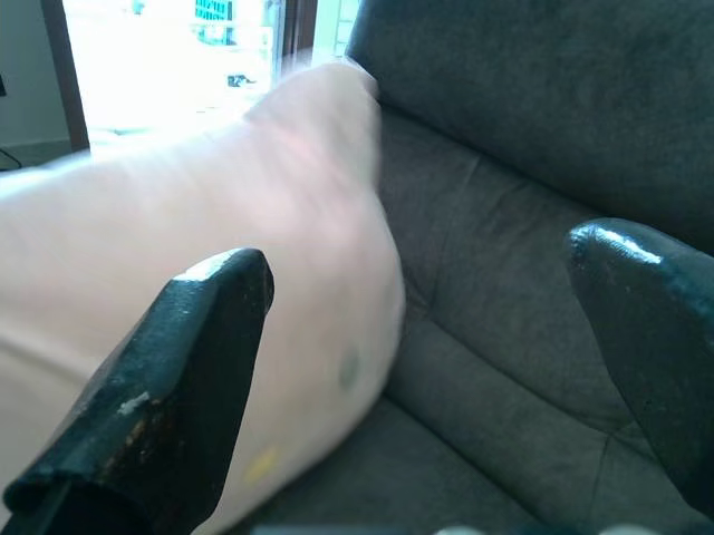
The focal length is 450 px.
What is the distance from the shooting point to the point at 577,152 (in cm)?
42.3

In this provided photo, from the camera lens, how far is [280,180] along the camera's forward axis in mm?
326

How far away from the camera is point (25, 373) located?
224 millimetres

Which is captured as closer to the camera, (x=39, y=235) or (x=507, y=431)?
(x=39, y=235)

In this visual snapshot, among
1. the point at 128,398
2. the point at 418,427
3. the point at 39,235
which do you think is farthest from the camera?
the point at 418,427

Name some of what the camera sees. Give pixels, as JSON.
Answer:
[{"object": "pillow", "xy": [301, 245]}]

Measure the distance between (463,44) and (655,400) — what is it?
1.549ft

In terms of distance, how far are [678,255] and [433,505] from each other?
0.456m

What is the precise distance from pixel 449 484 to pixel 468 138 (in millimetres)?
375

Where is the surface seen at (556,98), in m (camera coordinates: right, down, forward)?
(0.189, -0.151, 0.421)

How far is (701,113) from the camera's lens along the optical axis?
35.9cm

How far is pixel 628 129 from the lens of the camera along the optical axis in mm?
390

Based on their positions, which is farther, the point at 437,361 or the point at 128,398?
the point at 437,361

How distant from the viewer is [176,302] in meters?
0.070

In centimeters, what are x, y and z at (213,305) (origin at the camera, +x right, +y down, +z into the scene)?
(-2.2, 0.7, 7.0)

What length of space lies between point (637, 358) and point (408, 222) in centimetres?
44.8

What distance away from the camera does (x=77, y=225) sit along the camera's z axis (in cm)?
24.3

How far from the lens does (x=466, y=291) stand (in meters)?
0.488
